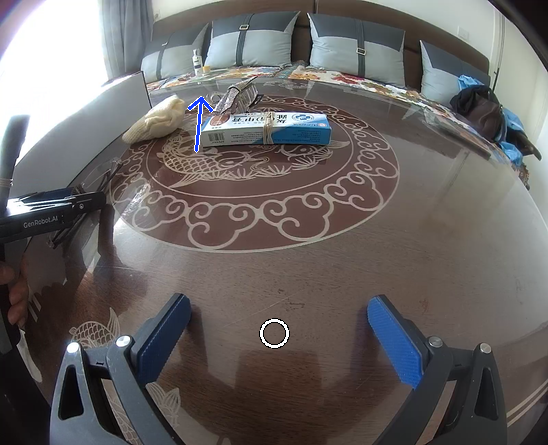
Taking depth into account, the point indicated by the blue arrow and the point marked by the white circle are 17 in apart.
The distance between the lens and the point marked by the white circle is 4 in.
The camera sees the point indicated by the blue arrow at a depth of 14 in.
